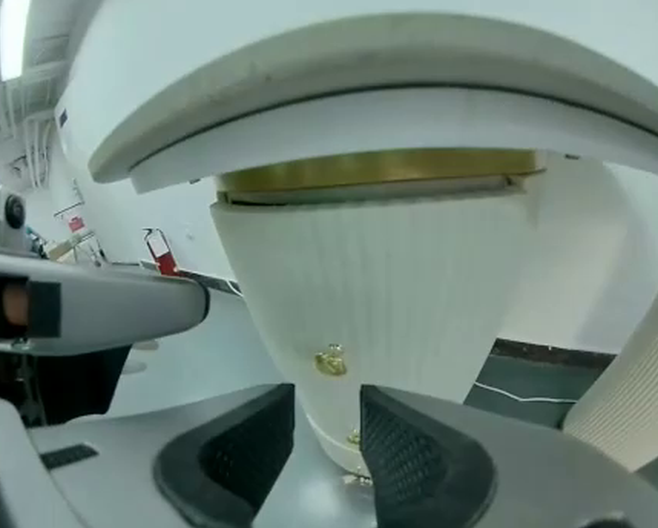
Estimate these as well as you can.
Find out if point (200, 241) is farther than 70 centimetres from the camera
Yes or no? yes
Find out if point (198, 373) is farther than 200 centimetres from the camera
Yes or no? no
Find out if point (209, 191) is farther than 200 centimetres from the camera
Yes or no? no
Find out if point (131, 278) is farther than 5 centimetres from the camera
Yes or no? yes
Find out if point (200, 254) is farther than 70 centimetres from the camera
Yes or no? yes
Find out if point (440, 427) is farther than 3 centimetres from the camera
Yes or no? yes
